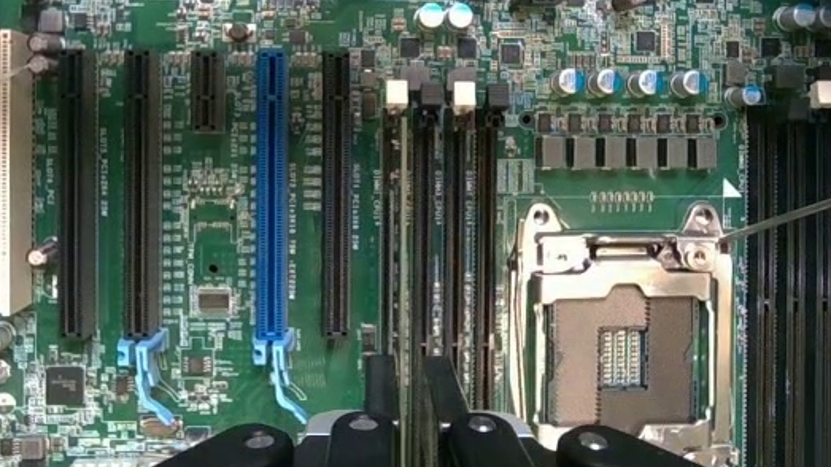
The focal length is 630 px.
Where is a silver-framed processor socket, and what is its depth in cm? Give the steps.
Pixel: (626, 350)
Edges: (510, 335), (733, 335)
Span in pixels = 733 - 510 = 223 px
Physical span ~ 7.7 cm
Depth = focal length * physical span / span in pixels = 630 * 7.7 / 223 = 21.8 cm
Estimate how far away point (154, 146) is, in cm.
20.0
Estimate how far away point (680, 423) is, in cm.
20.8
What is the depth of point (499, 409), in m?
0.206
